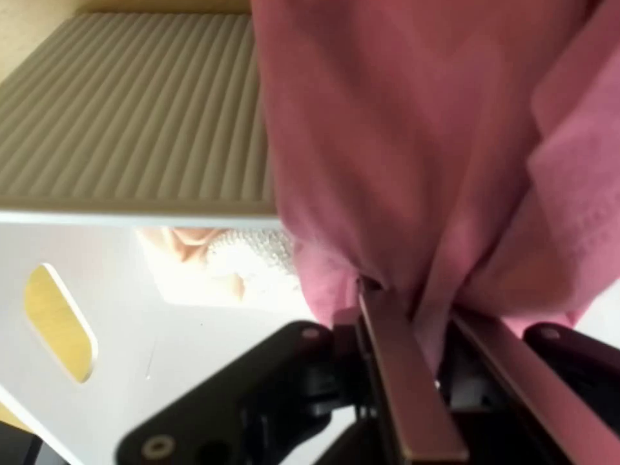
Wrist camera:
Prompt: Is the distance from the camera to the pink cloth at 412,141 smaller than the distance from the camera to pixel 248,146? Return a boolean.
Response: True

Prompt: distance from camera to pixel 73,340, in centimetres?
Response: Looks like 51.4 centimetres.

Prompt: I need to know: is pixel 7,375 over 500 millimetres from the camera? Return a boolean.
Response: False

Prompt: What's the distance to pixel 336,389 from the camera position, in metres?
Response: About 0.120 metres.

